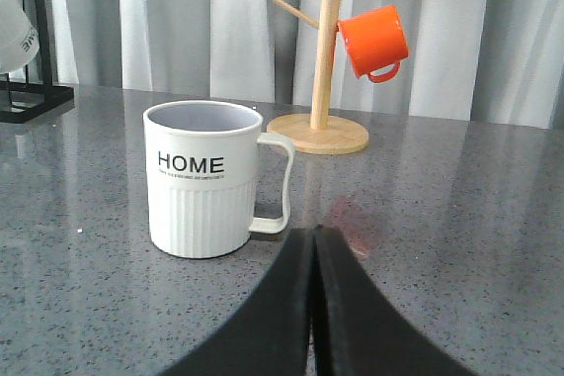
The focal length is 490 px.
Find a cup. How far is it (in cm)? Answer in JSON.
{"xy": [203, 179], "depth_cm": 32.2}
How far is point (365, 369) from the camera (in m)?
0.061
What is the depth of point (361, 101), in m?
0.761
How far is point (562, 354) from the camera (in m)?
0.286
